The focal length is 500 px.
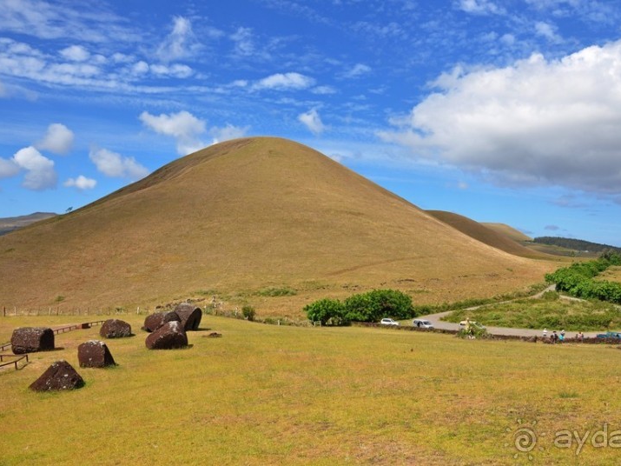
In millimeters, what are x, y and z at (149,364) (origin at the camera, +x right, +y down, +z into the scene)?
(-9743, 8006, 30519)

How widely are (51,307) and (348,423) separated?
7151cm

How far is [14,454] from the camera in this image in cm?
1769

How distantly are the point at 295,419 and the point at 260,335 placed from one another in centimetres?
2185

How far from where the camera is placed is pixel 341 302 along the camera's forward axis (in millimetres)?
67170

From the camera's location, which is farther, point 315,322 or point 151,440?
point 315,322

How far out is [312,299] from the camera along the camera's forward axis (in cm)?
7263

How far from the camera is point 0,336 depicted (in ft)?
133

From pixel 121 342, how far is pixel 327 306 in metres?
25.8

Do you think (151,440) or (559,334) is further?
(559,334)

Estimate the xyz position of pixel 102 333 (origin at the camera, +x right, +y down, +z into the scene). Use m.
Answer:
(-16.29, 7.87, 39.41)

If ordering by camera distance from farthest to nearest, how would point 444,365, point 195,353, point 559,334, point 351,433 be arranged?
point 559,334
point 195,353
point 444,365
point 351,433

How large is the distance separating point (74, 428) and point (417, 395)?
14.0 meters

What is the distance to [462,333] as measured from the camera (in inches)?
1742

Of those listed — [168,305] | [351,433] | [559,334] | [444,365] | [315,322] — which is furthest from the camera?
[168,305]

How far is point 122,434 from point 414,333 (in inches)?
1348

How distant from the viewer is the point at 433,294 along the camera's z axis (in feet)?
261

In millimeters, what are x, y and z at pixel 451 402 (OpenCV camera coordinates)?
(5519, 6669, 19462)

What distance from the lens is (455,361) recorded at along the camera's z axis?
1127 inches

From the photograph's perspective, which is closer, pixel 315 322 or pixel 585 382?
pixel 585 382

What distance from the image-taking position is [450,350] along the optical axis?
33149 mm

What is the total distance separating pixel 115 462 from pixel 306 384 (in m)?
10.1

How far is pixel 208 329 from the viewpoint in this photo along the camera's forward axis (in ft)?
142
